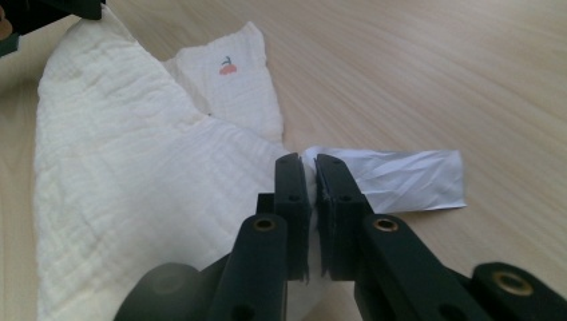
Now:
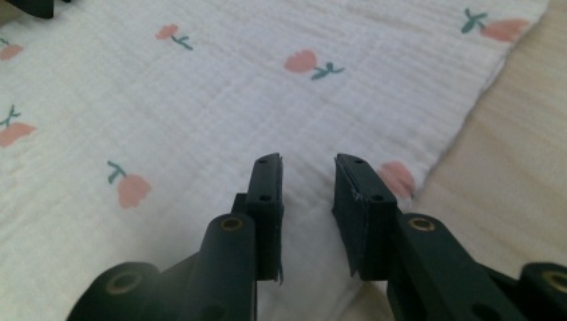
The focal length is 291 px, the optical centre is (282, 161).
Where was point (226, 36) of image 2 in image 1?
hidden
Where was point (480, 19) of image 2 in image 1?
out of view
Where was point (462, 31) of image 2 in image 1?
out of view
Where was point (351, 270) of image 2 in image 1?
on the gripper
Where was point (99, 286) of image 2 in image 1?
on the gripper
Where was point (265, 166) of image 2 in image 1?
on the gripper
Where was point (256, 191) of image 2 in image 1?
on the gripper
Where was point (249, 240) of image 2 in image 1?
on the gripper
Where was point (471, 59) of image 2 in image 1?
out of view
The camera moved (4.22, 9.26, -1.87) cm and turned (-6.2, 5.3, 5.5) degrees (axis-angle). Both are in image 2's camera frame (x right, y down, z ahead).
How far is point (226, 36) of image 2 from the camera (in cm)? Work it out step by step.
Match in image 1: hidden, so can't triangulate
Depth ≈ 16.8 cm
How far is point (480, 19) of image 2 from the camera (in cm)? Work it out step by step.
Match in image 1: out of view, so can't triangulate
Depth ≈ 14.7 cm
